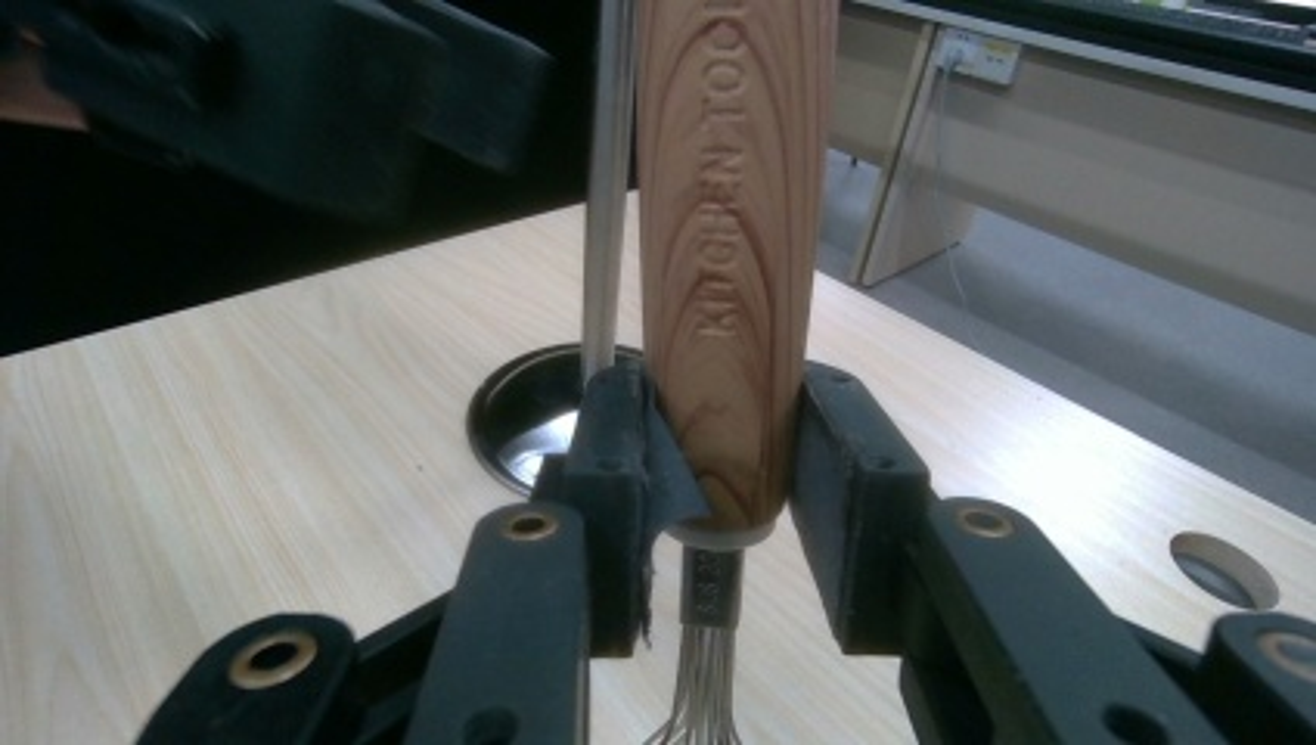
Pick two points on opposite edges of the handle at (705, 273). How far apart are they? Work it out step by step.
True size: about 1.9 cm
Edges: (644, 273), (811, 273)
Size in pixels = 811 - 644 = 167 px
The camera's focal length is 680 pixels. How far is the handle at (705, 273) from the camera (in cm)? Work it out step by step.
Distance = focal length * true size / size in pixels = 680 * 1.9 / 167 = 7.7 cm
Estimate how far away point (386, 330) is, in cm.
45.9
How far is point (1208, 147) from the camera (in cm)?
122.9
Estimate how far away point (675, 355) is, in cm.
7.9
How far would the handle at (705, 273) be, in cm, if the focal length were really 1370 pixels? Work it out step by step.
Distance = focal length * true size / size in pixels = 1370 * 1.9 / 167 = 15.6 cm
